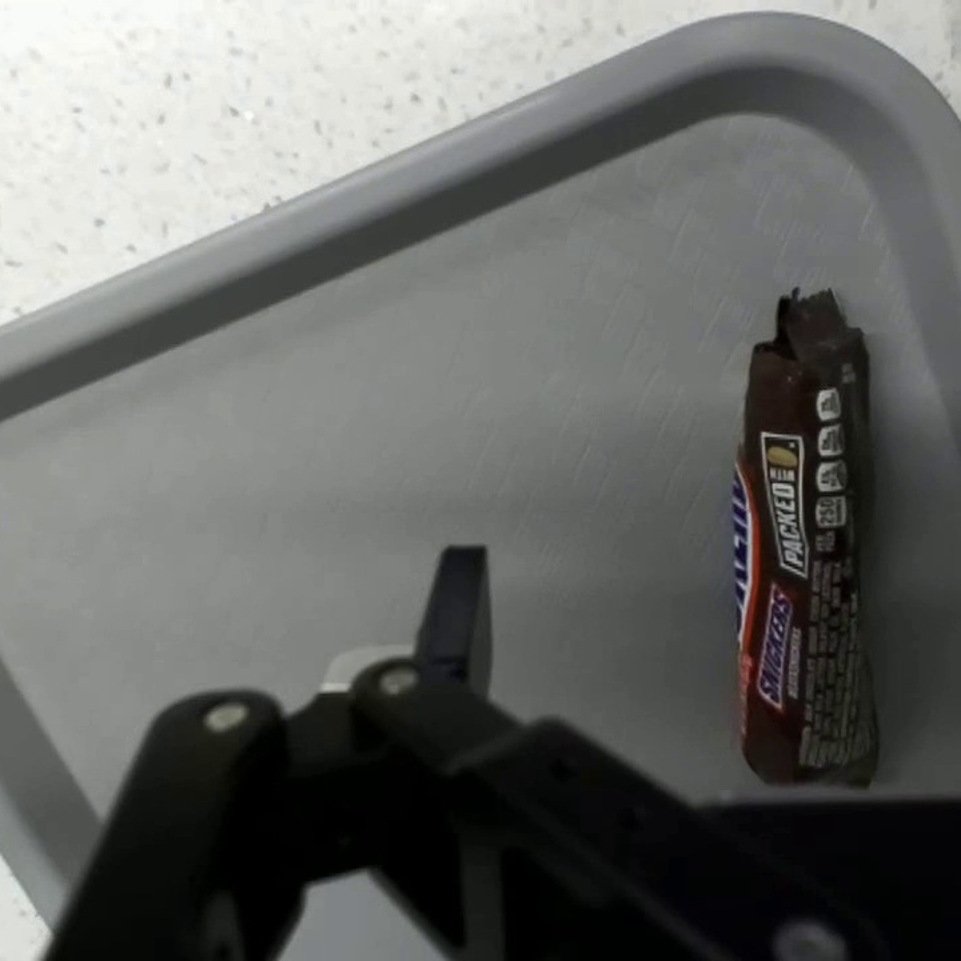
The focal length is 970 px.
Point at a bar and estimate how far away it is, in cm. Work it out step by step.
Pixel: (812, 534)
Endpoints: (735, 539), (861, 536)
Size in the image = √((861 − 735)² + (539 − 536)²) = 126 px
Physical size ≈ 3.3 cm
Distance from the camera = focal length × physical size ÷ size in the image = 970 × 3.3 ÷ 126 = 25.4 cm
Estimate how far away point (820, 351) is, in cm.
22.7
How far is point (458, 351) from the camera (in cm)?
25.2
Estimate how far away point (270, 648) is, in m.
0.273
